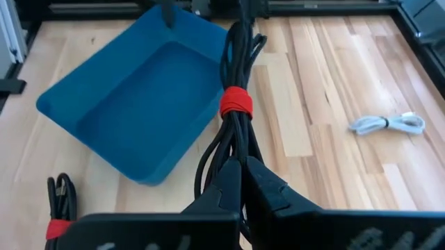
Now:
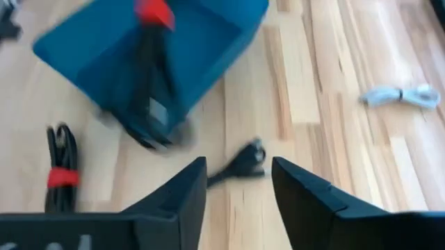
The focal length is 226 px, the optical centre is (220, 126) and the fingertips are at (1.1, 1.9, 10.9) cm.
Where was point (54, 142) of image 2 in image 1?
[54, 193]
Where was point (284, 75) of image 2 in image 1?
[274, 110]
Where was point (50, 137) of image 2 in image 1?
[50, 189]
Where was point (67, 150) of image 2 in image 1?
[66, 200]
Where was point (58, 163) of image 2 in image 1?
[58, 215]
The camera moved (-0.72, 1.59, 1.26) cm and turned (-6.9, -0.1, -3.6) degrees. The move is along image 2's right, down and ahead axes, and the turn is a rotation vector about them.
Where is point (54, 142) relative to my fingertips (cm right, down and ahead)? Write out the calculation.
In image 1: (54, 193)
Lens distortion: small, but the shift is too small to rely on once the turn is undone
Estimated depth ~ 26.5 cm
Right of the camera ~ -19.8 cm
Down from the camera ~ 1.8 cm
From the fingertips = (right, down, depth) - fingertips = (-19.8, 1.8, 26.5) - (1.1, 1.9, 10.9) = (-20.9, -0.1, 15.6) cm
Between the fingers? no
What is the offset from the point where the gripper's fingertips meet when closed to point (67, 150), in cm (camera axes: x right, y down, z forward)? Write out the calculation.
In image 1: (66, 200)
Lens distortion: small, but the shift is too small to rely on once the turn is undone
Estimated depth ~ 26.1 cm
Right of the camera ~ -18.0 cm
Down from the camera ~ 2.7 cm
From the fingertips = (right, down, depth) - fingertips = (-18.0, 2.7, 26.1) - (1.1, 1.9, 10.9) = (-19.1, 0.8, 15.2) cm
Between the fingers? no
